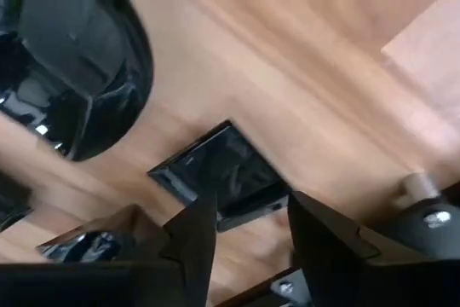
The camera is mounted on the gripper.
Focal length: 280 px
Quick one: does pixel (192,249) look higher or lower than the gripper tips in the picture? Lower.
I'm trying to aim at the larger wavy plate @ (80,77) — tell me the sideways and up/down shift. Left 6.8 centimeters; up 4.6 centimeters.
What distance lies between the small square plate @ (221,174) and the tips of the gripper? 4.3 centimeters.
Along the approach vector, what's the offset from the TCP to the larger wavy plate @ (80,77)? 1.4 centimeters.
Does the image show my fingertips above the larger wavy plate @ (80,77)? No.
